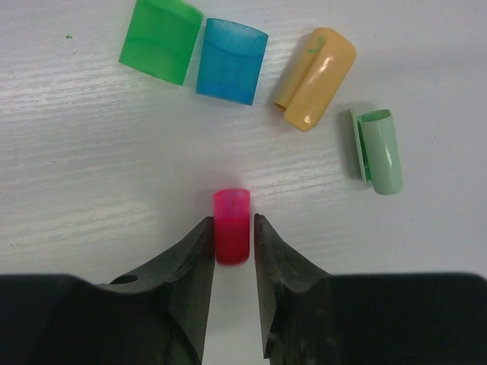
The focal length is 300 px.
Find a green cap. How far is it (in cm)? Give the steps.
Pixel: (164, 26)
Edges: (129, 27), (193, 46)
Apparent size = sqrt((193 - 129)^2 + (46 - 27)^2) = 67 px
Real size: about 2.5 cm
Depth = focal length * real size / apparent size = 300 * 2.5 / 67 = 11.2 cm
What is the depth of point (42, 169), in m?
0.13
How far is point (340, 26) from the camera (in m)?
0.14
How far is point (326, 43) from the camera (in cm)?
12.6
